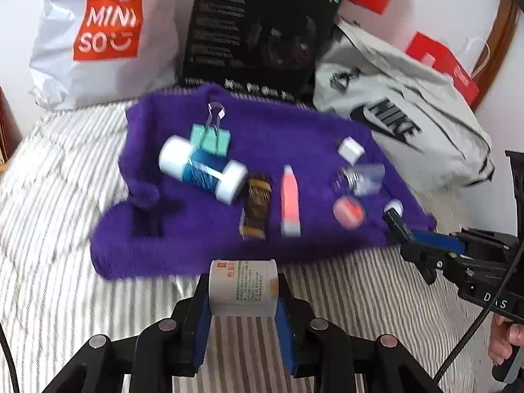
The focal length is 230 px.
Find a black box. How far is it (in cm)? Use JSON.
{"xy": [257, 29], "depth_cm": 25.8}
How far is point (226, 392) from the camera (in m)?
0.130
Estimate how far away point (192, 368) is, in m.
0.061
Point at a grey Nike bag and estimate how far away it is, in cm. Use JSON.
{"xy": [398, 116], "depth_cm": 29.0}
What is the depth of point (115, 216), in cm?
14.2
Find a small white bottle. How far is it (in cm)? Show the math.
Position in the image: (244, 287)
Opposite edges: (208, 288), (278, 288)
Apparent size = 278 − 208 = 70 px
True size ≈ 3.2 cm
Depth = focal length × true size / apparent size = 230 × 3.2 / 70 = 10.5 cm
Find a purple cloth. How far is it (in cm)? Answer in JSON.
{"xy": [185, 246], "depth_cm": 14.7}
